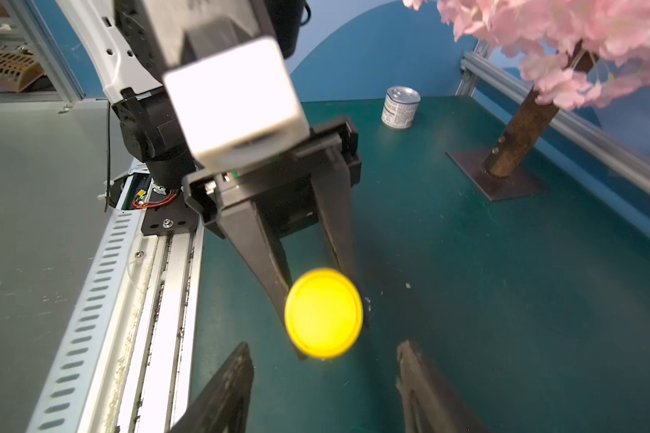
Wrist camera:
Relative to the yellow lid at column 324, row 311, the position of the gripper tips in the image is lower.
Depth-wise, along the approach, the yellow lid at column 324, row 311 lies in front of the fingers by 0.016 meters.
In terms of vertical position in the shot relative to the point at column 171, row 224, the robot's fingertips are further down.
